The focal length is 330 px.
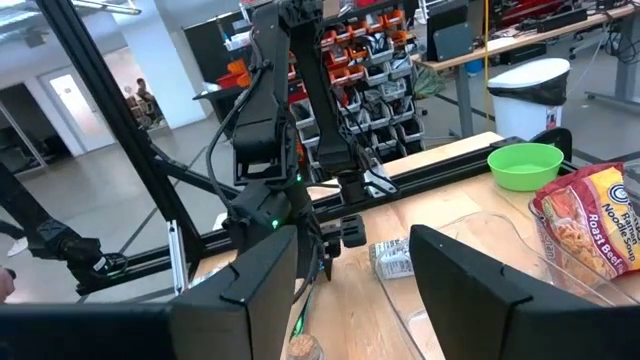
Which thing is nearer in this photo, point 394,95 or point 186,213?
point 186,213

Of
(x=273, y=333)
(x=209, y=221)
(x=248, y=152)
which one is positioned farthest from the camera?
(x=209, y=221)

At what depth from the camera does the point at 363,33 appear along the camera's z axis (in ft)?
6.533

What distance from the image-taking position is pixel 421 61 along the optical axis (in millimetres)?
2175

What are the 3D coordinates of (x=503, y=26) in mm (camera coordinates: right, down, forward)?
(1363, -1161, 2386)

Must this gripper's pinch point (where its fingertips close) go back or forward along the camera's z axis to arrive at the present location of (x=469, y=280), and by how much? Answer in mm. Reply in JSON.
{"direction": "back", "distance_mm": 39}

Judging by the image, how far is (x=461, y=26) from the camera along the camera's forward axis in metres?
1.974

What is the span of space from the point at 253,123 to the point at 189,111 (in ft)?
17.349

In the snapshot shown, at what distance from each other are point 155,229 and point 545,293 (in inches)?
122.97

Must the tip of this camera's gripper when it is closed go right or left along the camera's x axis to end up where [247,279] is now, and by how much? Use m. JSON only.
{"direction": "left", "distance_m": 0.026}

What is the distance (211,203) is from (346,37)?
1888 millimetres

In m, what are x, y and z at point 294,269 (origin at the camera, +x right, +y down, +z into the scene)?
(-0.008, 0.027, 0.097)

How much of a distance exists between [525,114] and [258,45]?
1.968 meters

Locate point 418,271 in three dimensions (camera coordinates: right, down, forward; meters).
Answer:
(0.030, 0.028, 0.098)

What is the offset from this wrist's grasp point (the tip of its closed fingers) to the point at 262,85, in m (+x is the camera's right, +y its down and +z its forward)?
(-0.087, -0.143, 0.309)

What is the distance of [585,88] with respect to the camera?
2.811m

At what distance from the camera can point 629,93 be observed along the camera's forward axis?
2.402m

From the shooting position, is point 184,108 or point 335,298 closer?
point 335,298

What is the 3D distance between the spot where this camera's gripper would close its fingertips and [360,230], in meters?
0.357

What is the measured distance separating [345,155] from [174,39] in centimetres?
515.9

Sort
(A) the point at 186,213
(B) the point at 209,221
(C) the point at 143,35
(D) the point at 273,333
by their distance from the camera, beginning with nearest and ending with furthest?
(D) the point at 273,333
(A) the point at 186,213
(B) the point at 209,221
(C) the point at 143,35

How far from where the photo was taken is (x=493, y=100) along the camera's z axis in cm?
201.5

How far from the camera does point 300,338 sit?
369 millimetres

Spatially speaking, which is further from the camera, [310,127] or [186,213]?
[310,127]

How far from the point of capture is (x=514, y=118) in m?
1.948

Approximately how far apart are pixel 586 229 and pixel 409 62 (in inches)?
76.24

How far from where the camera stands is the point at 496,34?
2210mm
